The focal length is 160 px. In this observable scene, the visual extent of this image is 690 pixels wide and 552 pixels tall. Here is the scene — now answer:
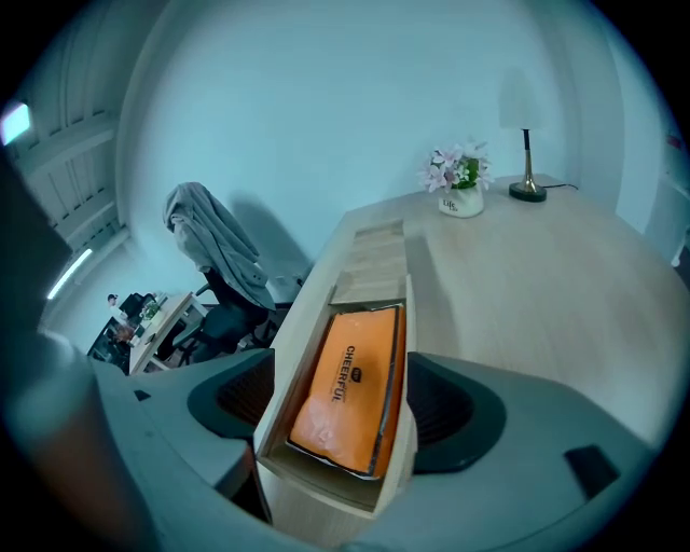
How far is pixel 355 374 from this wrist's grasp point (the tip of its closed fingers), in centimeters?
5.0

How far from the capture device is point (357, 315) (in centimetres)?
18.7

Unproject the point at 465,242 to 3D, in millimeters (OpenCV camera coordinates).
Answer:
(263, -70, 305)

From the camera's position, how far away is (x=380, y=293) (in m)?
0.20

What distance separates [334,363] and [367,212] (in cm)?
61.5

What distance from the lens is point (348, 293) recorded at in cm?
22.4

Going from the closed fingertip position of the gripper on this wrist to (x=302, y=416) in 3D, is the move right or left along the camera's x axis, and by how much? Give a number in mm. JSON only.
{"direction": "left", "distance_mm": 32}

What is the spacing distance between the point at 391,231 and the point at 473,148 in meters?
0.29

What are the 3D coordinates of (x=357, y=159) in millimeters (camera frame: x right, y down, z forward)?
(53, -489, 607)

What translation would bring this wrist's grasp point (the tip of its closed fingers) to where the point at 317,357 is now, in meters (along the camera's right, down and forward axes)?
(-0.025, 0.044, 0.069)

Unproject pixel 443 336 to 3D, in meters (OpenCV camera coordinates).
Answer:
(0.134, 0.085, 0.193)

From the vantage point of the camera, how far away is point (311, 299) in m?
0.36

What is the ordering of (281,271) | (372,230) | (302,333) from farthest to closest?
1. (281,271)
2. (372,230)
3. (302,333)

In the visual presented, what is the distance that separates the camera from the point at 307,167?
26.56 inches

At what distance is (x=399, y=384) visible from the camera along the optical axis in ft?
0.39

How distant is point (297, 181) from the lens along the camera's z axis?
0.73 meters

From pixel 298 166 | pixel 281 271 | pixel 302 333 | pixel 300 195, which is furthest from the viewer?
pixel 281 271

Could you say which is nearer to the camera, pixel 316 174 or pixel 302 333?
pixel 302 333

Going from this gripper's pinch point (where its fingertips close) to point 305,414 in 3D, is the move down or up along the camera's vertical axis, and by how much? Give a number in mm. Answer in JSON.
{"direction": "down", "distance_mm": 77}

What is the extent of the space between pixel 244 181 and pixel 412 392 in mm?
1109

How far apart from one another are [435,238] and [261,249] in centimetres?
110.2

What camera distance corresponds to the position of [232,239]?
71.4 centimetres

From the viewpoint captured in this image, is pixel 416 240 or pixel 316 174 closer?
pixel 416 240

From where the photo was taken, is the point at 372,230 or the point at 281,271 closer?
the point at 372,230

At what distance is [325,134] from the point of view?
56.5cm

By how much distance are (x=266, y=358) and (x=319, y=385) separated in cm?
9.4

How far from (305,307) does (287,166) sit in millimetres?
716
